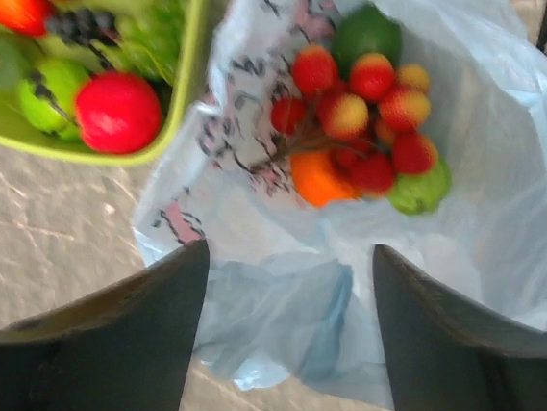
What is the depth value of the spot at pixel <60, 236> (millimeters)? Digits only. 538
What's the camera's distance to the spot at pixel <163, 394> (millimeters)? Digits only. 107
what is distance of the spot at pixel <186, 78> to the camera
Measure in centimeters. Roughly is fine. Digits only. 38
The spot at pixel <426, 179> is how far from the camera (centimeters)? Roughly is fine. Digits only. 34
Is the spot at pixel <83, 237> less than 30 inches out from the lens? yes
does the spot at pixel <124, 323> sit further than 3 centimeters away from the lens yes
